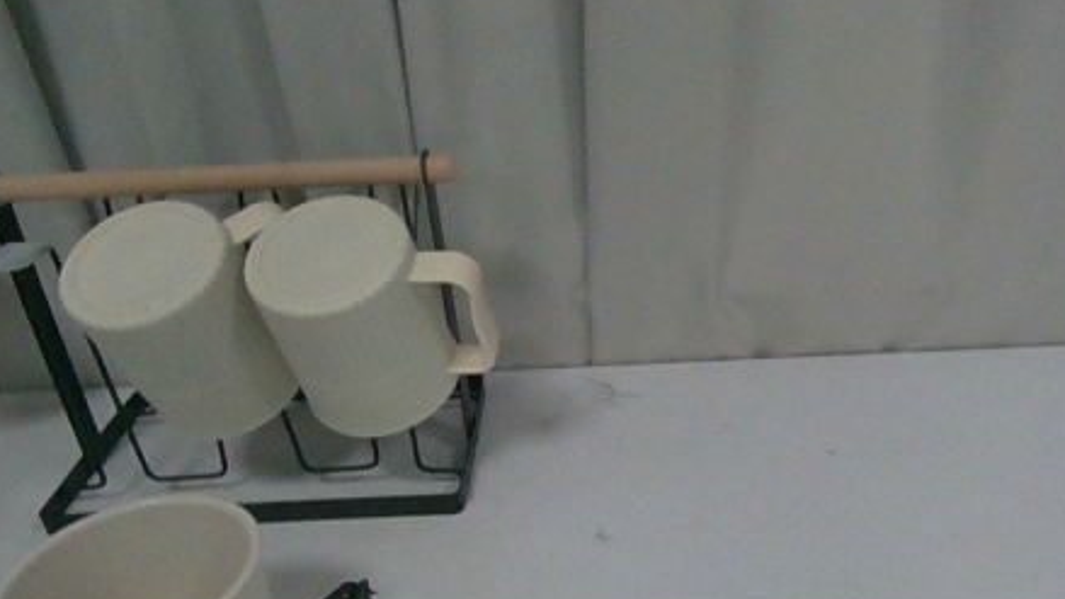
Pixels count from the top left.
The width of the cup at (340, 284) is 3.7 inches.
